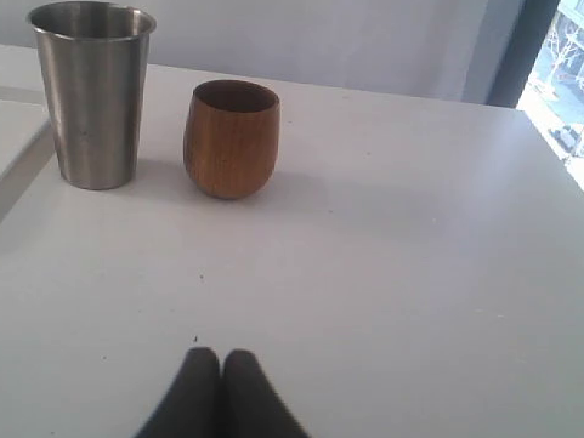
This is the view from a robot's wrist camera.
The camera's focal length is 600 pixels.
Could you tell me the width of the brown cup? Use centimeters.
7.4 centimetres
